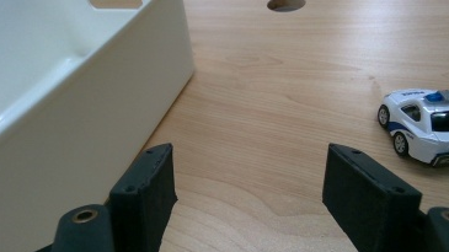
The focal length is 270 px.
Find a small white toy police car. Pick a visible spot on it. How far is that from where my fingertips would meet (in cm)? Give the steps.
Where the fingertips would meet: pixel (247, 162), depth ≈ 11.2 cm
Small white toy police car: pixel (429, 119), depth ≈ 15.7 cm
Ahead = object depth - fingertip depth = 15.7 - 11.2 = 4.5 cm
Right of the fingertips ≈ 11.2 cm
Down from the fingertips ≈ -2.3 cm
Straight-line distance = sqrt(ahead^2 + right^2 + down^2) = sqrt(4.5^2 + 11.2^2 + (-2.3)^2) = 12.3 cm
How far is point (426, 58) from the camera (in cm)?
23.9
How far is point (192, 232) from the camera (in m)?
0.167
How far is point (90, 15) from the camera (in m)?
0.291
